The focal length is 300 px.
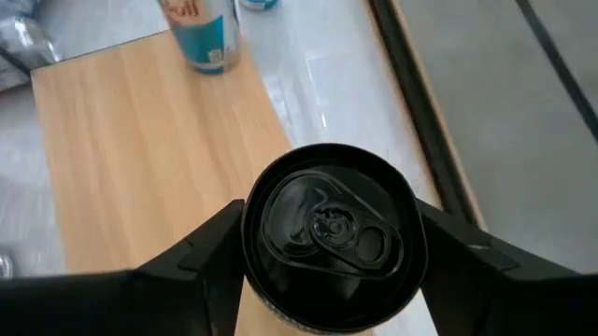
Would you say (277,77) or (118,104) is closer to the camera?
(118,104)

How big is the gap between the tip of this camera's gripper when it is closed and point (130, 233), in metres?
0.193

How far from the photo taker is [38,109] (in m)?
0.268

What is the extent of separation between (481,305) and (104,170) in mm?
276

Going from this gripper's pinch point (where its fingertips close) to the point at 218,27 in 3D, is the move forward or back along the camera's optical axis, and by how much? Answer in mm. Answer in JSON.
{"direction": "forward", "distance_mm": 116}

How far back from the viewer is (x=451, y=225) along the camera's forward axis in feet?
0.269

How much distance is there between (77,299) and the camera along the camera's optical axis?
0.036 meters

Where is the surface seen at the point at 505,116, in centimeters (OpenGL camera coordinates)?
(86.9, 21.6, -124.6)

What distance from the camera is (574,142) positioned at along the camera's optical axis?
4.005 feet

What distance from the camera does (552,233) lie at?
1101mm

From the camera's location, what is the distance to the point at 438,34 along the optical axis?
1361 mm

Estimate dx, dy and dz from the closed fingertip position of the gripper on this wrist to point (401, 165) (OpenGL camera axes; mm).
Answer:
(97, 21, -202)

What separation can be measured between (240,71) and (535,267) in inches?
10.73

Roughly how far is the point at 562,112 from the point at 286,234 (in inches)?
64.64

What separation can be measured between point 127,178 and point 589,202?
154.5 centimetres

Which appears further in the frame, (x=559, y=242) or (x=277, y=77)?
(x=559, y=242)

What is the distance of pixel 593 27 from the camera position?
1385 mm

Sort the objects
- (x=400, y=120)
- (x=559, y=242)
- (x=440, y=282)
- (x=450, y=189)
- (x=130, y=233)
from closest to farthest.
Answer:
1. (x=440, y=282)
2. (x=130, y=233)
3. (x=450, y=189)
4. (x=400, y=120)
5. (x=559, y=242)

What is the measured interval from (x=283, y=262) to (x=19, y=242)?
315 millimetres

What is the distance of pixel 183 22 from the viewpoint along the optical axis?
8.42 inches

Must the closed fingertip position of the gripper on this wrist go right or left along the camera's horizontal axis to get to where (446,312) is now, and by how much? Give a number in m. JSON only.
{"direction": "right", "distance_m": 0.030}

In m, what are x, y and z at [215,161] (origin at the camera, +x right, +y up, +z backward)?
(-0.069, 0.005, -0.259)

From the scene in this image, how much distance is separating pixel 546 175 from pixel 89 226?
1.473 metres

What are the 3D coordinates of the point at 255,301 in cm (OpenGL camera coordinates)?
(-3.0, -9.9, -22.5)

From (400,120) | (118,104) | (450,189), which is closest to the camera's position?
(118,104)

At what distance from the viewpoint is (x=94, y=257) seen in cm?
23.0

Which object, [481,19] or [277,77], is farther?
[481,19]
